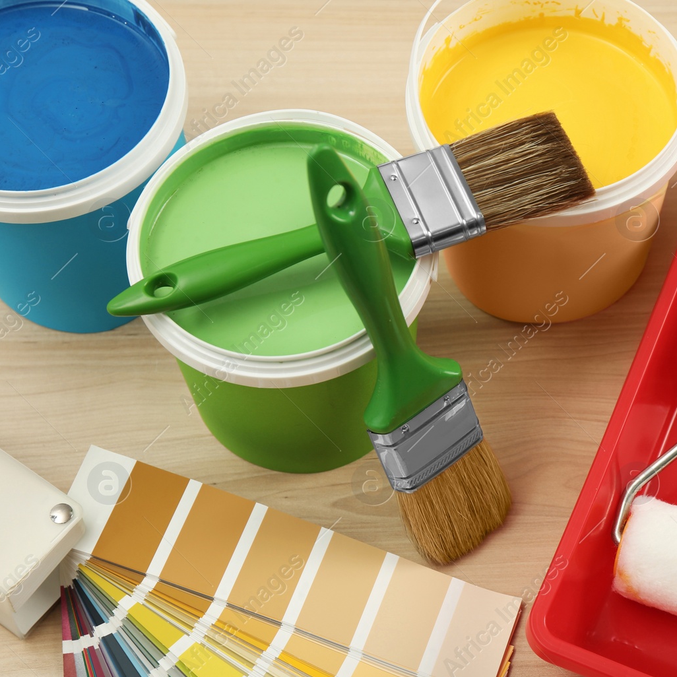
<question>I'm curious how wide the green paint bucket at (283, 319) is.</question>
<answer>0.122m</answer>
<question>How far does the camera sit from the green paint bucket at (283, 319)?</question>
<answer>0.582m</answer>
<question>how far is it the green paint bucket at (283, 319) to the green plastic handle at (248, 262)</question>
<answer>0.031m</answer>
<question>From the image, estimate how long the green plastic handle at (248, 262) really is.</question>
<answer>0.118m</answer>
